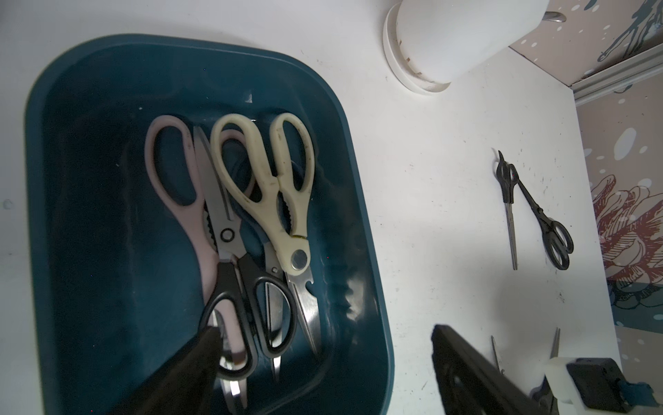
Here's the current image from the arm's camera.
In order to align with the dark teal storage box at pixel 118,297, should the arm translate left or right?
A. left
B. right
A
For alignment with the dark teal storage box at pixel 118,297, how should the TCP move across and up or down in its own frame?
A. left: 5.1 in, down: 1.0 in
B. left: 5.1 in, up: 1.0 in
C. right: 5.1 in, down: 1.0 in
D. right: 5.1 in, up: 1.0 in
A
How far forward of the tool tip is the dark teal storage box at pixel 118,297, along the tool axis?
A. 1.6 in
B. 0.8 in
A
